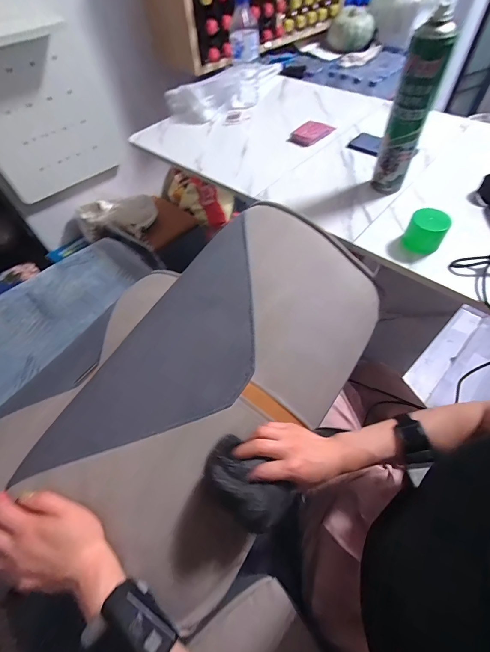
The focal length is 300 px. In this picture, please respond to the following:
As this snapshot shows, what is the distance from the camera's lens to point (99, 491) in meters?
0.366

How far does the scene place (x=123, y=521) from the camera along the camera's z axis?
1.188ft

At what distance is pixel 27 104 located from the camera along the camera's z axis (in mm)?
881

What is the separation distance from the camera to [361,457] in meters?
0.388

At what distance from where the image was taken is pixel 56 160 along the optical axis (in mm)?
1024

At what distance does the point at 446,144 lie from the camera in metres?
0.812

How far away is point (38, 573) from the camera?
32.1 centimetres

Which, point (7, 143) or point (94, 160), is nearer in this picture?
point (7, 143)

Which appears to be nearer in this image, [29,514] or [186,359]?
[29,514]

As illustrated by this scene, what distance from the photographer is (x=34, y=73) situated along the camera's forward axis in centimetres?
84.9

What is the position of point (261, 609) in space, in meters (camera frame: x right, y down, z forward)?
(0.021, 0.366, 0.372)

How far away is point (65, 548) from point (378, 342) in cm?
95.5

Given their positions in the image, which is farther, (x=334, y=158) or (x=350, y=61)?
(x=350, y=61)

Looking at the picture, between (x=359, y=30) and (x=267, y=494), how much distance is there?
1.599m

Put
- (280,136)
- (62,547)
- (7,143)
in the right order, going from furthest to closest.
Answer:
1. (7,143)
2. (280,136)
3. (62,547)

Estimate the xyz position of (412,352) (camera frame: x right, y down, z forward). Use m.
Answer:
(0.566, 0.093, 0.985)

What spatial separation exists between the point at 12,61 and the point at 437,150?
1.149 meters

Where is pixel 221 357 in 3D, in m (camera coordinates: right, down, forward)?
(-0.039, 0.054, 0.503)

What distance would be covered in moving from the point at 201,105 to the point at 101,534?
98.3cm

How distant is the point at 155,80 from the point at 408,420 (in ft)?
3.900

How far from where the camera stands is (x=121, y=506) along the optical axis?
0.367m

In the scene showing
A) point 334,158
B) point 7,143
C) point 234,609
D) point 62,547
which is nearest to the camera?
point 62,547

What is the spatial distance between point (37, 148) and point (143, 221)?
1.204ft
